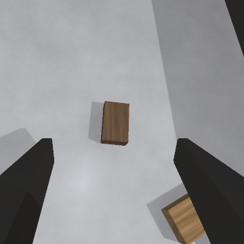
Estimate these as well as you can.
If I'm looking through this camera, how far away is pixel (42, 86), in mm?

253 millimetres from the camera.

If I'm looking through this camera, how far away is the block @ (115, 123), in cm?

Maybe 23.9 centimetres.

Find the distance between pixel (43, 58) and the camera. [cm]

Close to 26.7 centimetres.

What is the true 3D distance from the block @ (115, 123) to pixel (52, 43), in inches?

About 5.7 inches, straight-line.

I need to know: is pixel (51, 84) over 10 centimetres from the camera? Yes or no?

yes

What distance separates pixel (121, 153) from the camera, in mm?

Close to 245 millimetres.

